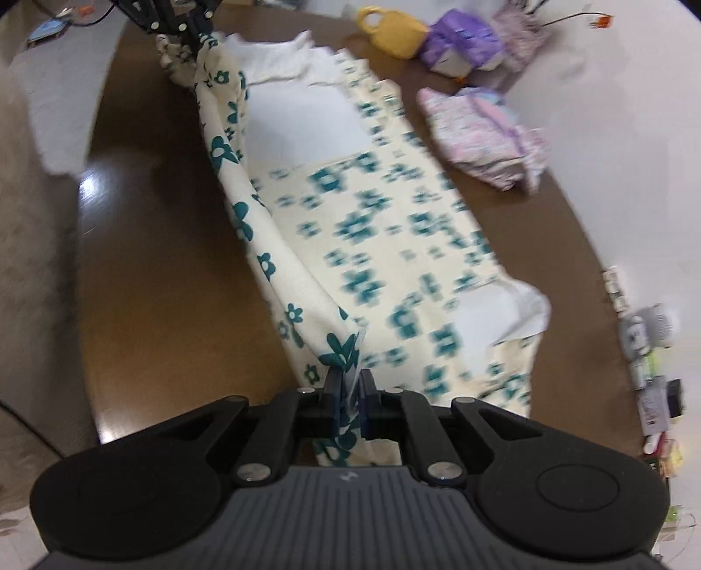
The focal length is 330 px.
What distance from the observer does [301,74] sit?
1.122 feet

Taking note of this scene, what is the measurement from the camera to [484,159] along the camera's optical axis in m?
0.378

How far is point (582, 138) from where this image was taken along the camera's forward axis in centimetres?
50.8

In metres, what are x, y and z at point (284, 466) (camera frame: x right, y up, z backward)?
(-0.014, -0.036, -0.061)

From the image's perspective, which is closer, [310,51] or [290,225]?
[290,225]

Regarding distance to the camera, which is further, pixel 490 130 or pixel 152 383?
pixel 490 130

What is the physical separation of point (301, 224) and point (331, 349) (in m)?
0.144

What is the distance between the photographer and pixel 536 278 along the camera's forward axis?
0.386m

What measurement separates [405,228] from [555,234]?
13.23 inches

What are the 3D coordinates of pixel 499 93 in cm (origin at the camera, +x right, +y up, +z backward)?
(37.2, 51.1, -64.3)

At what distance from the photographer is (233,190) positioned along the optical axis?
6.45 inches

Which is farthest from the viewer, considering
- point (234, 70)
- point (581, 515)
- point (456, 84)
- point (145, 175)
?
point (456, 84)

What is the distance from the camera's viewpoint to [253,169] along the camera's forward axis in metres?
0.263

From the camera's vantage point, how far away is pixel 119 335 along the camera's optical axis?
0.581 feet

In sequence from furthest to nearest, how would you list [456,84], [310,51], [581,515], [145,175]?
[456,84] > [310,51] > [145,175] > [581,515]

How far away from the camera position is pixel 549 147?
58.4 centimetres

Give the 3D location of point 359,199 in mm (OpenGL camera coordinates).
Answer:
(8, 92, -298)

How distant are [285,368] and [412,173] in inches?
9.92

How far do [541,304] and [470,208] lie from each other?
6.22 inches

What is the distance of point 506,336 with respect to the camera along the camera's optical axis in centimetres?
29.1

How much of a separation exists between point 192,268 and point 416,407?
0.191 metres

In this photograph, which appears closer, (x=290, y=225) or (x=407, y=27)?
(x=290, y=225)

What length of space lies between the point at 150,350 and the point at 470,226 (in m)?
0.330
